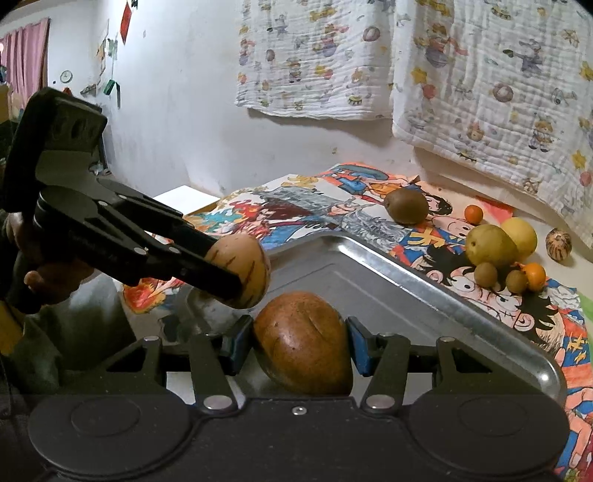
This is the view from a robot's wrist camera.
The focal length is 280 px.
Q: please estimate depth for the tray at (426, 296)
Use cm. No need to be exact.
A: About 24 cm.
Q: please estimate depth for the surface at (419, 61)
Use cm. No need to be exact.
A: About 34 cm.
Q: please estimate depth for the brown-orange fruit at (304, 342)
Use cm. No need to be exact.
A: About 11 cm.
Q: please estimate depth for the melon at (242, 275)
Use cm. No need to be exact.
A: About 18 cm.
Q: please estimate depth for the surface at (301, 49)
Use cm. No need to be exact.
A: About 52 cm.
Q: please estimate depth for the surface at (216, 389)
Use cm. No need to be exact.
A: About 6 cm.
